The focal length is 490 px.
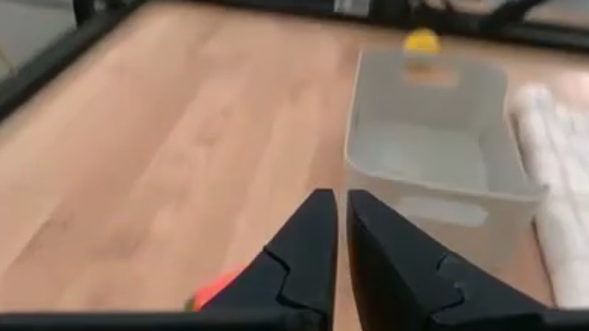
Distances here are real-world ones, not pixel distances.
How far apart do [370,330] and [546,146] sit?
41.2 cm

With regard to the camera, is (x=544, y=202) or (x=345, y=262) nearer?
(x=345, y=262)

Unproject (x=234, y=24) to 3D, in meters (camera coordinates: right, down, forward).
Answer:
(-0.083, -0.195, 0.662)

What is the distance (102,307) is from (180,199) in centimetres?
10.7

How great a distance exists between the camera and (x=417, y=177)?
0.431 meters

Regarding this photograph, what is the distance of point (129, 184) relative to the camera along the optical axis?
0.406m

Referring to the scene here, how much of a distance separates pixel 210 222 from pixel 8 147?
20.7cm

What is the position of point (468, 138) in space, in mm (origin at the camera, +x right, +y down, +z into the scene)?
(172, -27, 476)

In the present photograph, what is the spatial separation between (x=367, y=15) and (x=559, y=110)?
0.967 ft

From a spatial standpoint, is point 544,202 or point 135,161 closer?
point 544,202

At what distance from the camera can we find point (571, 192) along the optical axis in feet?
1.298

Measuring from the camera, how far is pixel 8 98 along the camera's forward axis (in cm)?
47.0

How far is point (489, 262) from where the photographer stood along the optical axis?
0.343m

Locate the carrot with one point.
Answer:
(210,295)

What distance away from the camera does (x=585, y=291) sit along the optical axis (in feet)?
1.054

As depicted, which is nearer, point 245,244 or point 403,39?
point 245,244

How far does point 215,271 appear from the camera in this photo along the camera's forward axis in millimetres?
343

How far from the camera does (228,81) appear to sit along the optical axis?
0.546 meters
